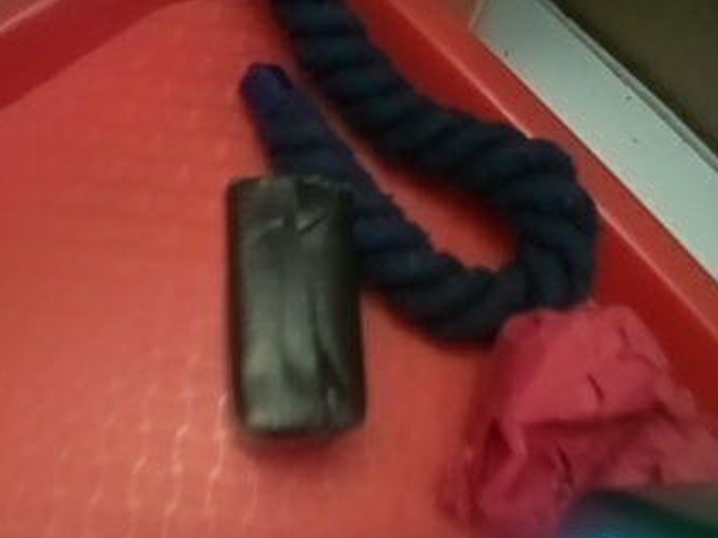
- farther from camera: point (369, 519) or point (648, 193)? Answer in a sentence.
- I think point (648, 193).
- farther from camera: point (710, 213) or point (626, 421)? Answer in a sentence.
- I think point (710, 213).
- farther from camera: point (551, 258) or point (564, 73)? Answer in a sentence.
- I think point (564, 73).
